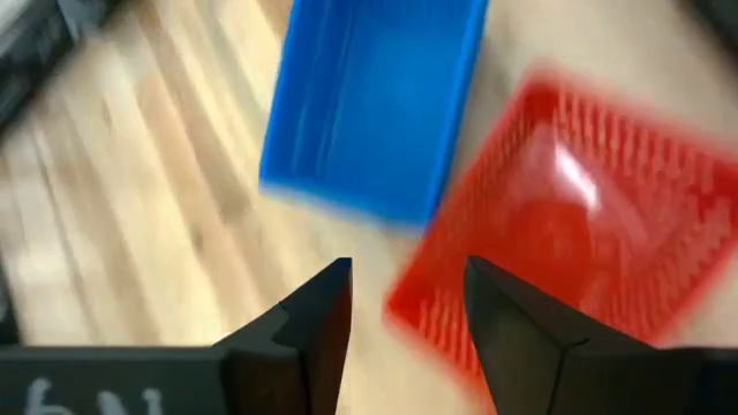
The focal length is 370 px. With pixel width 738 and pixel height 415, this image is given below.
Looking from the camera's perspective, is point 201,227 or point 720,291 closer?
point 720,291

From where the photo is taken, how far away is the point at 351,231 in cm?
31.7

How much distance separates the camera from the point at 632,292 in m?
0.219

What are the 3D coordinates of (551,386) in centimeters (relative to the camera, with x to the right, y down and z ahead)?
(3.0, 3.0, 6.3)

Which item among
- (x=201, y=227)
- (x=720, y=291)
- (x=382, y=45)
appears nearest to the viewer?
(x=720, y=291)

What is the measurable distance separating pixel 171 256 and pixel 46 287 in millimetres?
235

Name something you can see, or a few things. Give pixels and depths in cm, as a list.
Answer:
- blue basket [375, 104]: 28.7 cm
- red basket [566, 231]: 24.0 cm

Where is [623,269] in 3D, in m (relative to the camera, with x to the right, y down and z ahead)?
(0.151, 0.037, 0.225)

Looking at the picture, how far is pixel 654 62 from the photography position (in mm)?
244

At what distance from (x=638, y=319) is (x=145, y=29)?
0.573m

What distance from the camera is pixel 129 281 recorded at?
1.418ft

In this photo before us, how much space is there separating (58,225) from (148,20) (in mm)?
299

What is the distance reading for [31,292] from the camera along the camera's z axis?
504 mm

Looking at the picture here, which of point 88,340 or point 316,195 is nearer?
point 316,195

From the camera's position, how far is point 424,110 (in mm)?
276

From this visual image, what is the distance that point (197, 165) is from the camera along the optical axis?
40.6cm

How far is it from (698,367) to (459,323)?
0.210 m

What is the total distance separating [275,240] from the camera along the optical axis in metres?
0.351
